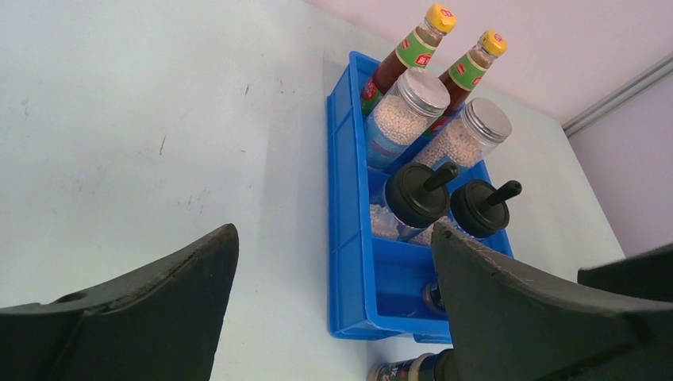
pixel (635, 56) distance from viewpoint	73.2 centimetres
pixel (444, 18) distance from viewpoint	35.6 centimetres
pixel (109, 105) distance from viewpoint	34.9 centimetres
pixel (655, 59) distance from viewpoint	73.8 centimetres
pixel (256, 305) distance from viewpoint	31.8 centimetres
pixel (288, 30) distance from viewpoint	54.9 centimetres
